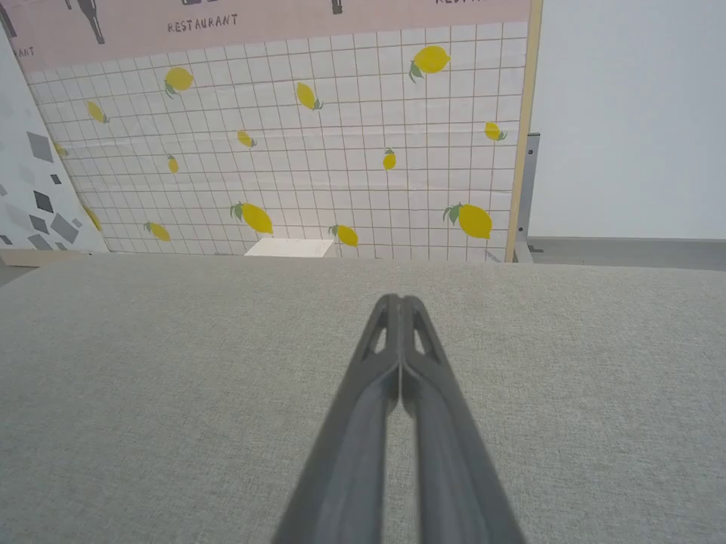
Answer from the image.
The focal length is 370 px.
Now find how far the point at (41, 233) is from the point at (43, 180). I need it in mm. They're about 237 mm apart.
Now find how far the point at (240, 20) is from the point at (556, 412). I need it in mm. They're about 915 mm apart.
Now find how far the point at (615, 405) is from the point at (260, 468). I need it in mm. They're about 231 mm apart.
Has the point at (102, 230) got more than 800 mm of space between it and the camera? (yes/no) Yes
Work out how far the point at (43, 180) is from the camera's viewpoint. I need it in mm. The depth is 1156 mm.
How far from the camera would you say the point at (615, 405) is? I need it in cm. It's 23.4 cm away.
